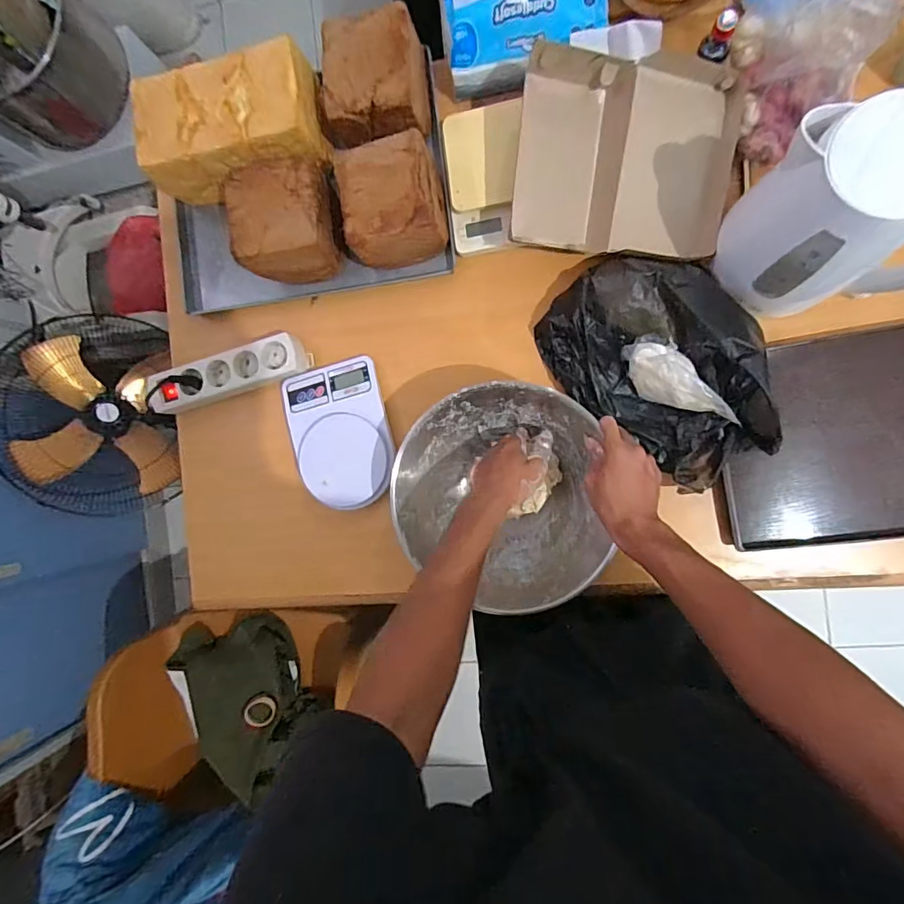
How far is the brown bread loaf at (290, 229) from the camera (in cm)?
60.9
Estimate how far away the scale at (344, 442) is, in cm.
67.2
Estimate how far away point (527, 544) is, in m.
0.549
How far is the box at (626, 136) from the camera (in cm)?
57.4
